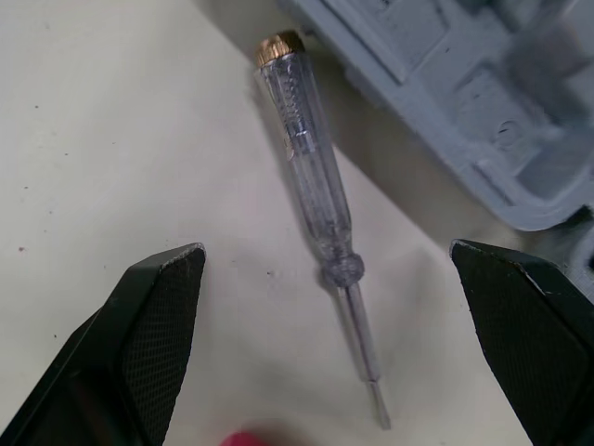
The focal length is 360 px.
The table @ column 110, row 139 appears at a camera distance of 9.5 centimetres.
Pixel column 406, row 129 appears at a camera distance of 8.1 centimetres.
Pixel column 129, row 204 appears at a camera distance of 9.9 centimetres.
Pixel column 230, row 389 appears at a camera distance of 11.2 centimetres.
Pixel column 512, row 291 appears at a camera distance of 7.3 centimetres.
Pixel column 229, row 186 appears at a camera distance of 9.9 centimetres.
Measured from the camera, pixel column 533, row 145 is 9.2 centimetres away.
